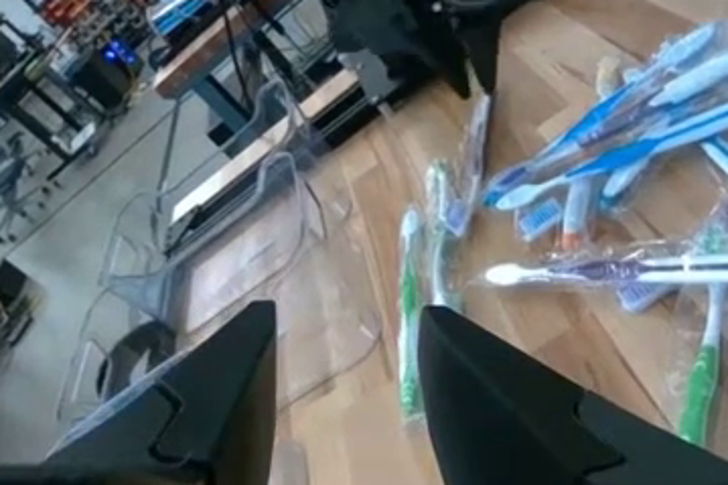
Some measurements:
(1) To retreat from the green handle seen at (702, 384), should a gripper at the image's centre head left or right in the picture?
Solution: left
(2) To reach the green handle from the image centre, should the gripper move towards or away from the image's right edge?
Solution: towards
